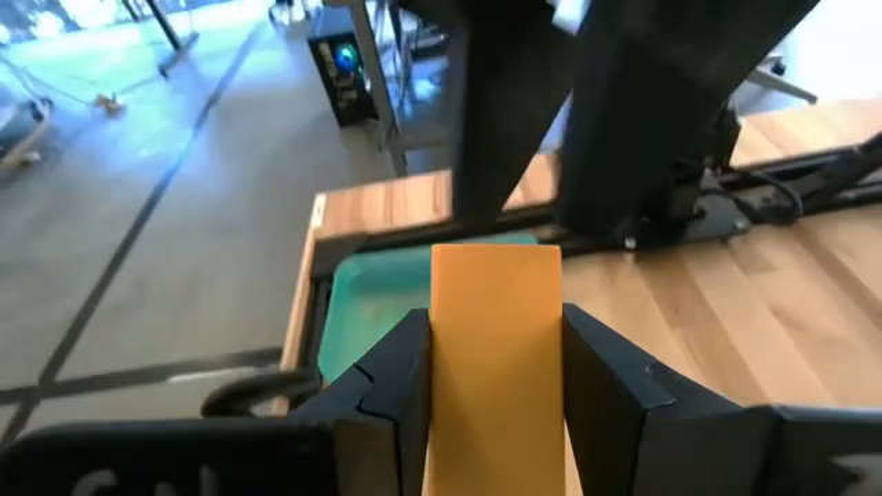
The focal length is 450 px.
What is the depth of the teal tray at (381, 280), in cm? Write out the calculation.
Real size ≈ 12.3 cm
Edge pixels: (322, 332), (429, 249)
Size in pixels = √((429 - 322)² + (332 - 249)²) = 135 px
Distance = focal length × real size / size in pixels = 450 × 12.3 / 135 = 41.0 cm
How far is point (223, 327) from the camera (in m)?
1.598
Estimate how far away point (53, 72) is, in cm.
378.8
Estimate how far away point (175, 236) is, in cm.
204.0
